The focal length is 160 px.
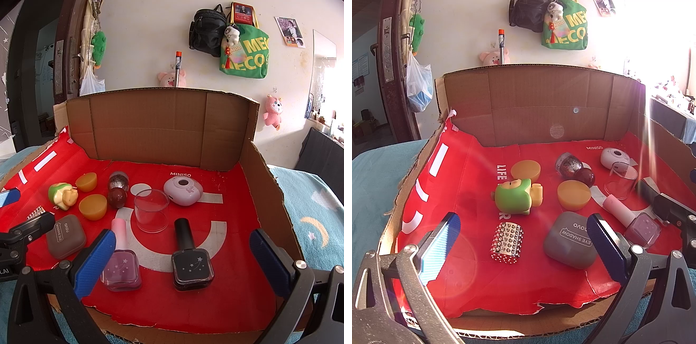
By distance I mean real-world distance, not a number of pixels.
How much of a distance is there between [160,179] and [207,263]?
16.3 cm

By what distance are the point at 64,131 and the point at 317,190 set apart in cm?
54.1

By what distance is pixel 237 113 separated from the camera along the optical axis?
0.22 metres

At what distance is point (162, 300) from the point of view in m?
0.11

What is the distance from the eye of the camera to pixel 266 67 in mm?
748

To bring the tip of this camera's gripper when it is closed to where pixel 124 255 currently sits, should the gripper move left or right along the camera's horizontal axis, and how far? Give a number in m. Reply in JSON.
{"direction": "left", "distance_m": 0.052}

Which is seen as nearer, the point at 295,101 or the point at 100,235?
the point at 100,235

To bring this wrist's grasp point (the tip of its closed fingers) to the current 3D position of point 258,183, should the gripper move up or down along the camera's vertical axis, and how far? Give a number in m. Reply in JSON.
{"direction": "up", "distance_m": 0.034}

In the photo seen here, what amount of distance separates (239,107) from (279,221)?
17.7cm

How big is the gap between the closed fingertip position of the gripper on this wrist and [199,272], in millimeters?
40

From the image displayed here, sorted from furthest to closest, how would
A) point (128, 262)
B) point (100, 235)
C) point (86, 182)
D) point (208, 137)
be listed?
point (208, 137)
point (86, 182)
point (128, 262)
point (100, 235)

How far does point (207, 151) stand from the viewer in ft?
0.87

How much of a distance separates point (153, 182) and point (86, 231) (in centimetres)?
12.7

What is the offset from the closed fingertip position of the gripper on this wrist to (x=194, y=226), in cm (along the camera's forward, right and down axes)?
(5.5, 1.7, 1.8)

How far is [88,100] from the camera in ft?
0.83

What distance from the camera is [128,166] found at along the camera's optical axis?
29.1 cm

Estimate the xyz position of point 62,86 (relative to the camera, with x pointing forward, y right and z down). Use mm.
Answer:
(458, -425, -334)

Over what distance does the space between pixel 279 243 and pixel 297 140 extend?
1374 mm

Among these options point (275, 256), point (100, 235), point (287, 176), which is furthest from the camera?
point (287, 176)

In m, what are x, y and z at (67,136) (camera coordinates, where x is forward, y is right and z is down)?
(0.287, -0.221, -0.078)

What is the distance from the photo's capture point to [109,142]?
11.50 inches

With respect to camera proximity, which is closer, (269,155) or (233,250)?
(233,250)

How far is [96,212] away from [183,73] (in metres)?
1.06

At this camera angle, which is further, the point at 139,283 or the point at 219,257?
the point at 219,257

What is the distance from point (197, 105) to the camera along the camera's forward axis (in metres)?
0.23

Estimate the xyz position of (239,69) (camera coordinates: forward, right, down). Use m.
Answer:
(0.787, 0.398, -0.637)

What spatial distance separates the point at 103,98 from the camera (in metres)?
0.25
